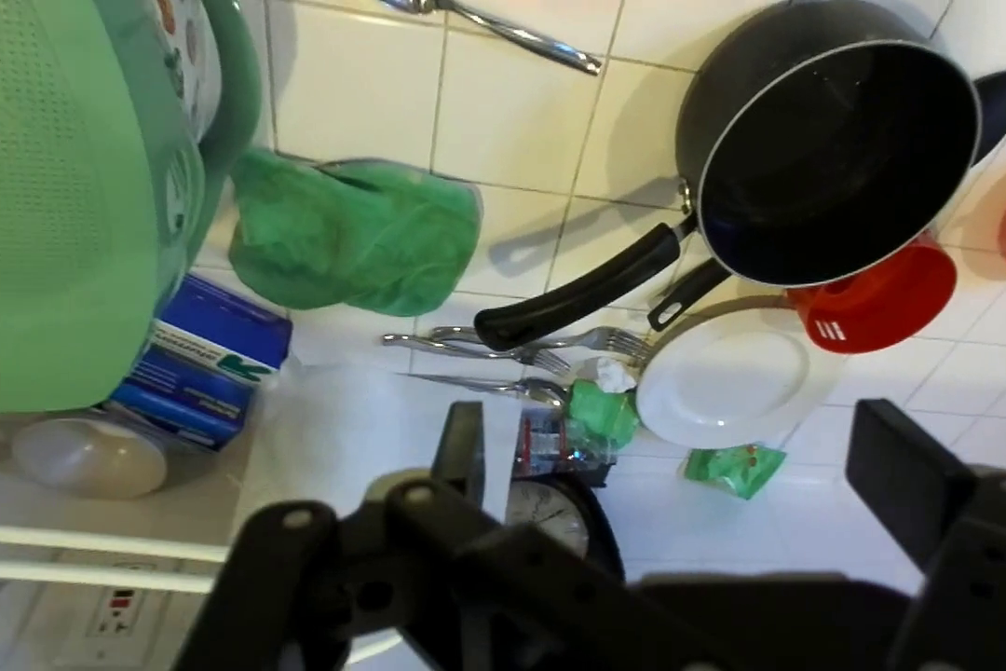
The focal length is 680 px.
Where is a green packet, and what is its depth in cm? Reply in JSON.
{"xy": [734, 468], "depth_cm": 76.4}
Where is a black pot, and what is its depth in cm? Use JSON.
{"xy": [835, 158], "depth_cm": 53.0}
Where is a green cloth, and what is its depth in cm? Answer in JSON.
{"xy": [360, 237], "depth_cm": 53.9}
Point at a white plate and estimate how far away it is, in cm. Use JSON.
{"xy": [728, 376], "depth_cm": 68.9}
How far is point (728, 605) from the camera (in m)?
0.091
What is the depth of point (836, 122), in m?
0.511
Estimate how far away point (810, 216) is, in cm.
54.7
